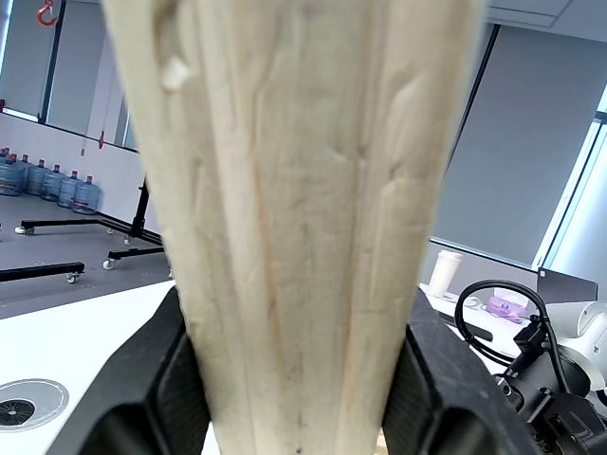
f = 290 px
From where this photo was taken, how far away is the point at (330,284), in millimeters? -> About 52 millimeters
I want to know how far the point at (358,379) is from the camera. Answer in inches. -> About 2.4 inches
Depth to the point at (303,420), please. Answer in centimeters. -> About 6.4 centimeters
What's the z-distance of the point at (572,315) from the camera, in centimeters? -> About 25.3 centimeters
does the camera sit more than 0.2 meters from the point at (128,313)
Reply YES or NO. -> YES
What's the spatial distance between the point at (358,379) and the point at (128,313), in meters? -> About 0.421 meters
